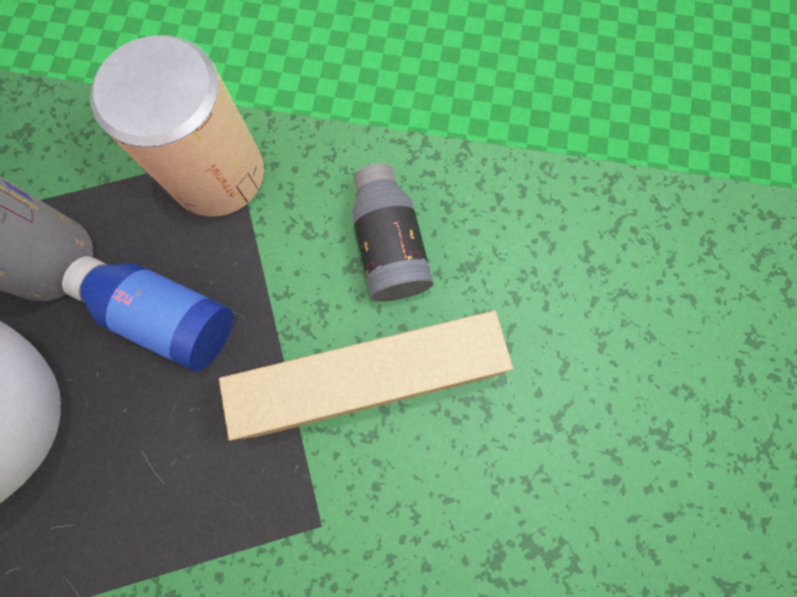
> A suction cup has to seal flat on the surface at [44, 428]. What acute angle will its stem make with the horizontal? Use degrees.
16
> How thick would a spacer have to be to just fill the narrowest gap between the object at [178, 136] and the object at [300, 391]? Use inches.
5
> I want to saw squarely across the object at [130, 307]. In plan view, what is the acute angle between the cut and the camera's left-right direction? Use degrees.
64
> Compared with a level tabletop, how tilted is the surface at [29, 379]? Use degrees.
82
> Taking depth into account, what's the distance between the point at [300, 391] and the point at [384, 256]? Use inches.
4
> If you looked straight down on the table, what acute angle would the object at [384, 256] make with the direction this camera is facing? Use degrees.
13
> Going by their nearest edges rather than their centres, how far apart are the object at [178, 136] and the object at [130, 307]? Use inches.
2
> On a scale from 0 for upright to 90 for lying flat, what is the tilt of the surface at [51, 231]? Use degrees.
0
